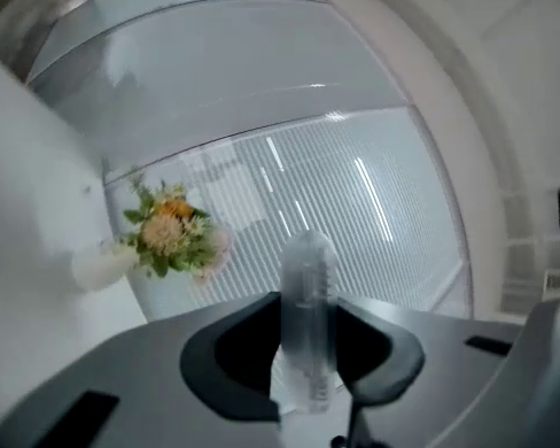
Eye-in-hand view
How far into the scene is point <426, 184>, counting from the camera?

68.4 centimetres from the camera.

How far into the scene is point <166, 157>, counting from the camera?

49.3 centimetres from the camera.

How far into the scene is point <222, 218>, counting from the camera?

52.2 centimetres from the camera.

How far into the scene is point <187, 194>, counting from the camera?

50.1 centimetres from the camera.

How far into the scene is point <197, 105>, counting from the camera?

51.2 centimetres from the camera.

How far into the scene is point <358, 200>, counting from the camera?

60.6 centimetres from the camera.

